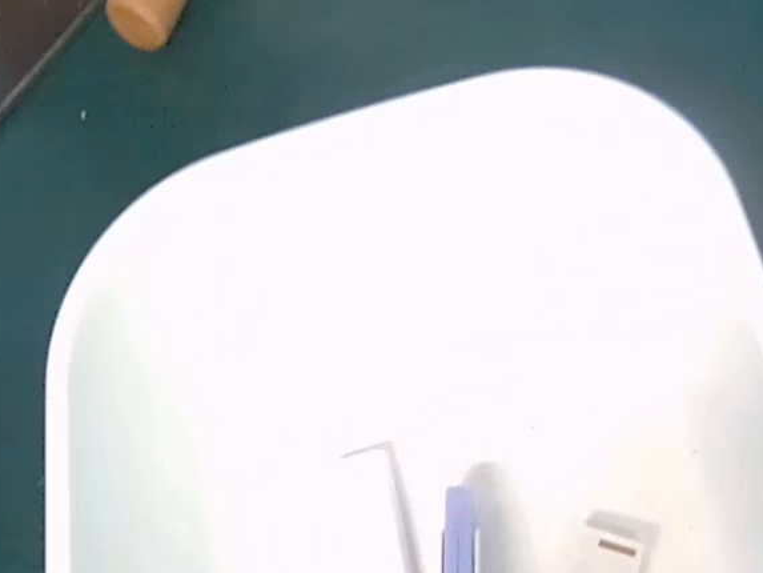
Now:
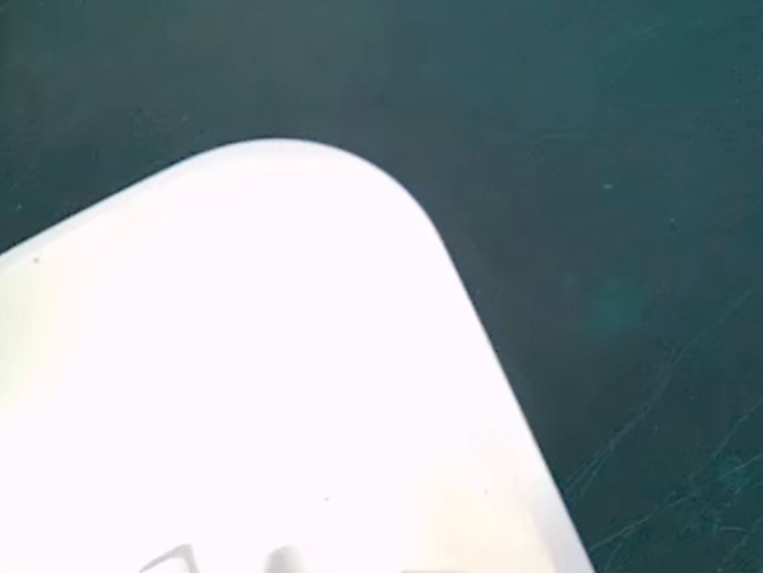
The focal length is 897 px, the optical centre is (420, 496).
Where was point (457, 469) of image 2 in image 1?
[667, 426]
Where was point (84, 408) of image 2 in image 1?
[321, 293]
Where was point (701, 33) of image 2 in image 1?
out of view
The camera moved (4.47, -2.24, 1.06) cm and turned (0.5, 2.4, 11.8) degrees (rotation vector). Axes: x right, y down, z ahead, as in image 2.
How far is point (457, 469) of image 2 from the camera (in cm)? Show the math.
Same point in image 1: (667, 426)
Lens distortion: small
Without the rotation = (667, 426) rotated by (-0.5, -2.4, -11.8) degrees = (609, 390)
Shift in x = 609 - 457 = 152 px
Pixels from centre = 609 - 420 = 189 px
Depth = (focal length × move right - pixels from centre × move ahead) / shift = (897 × 4.47 - 189 × 1.06) / 152 = (4009.59 - 200.34) / 152 = 3809.25 / 152 = 25.1 cm
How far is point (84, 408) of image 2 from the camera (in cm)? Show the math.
Same point in image 1: (321, 293)
Lens distortion: small, but non-square pixels can throw off triangulation
Depth by eye ≈ 25.6 cm
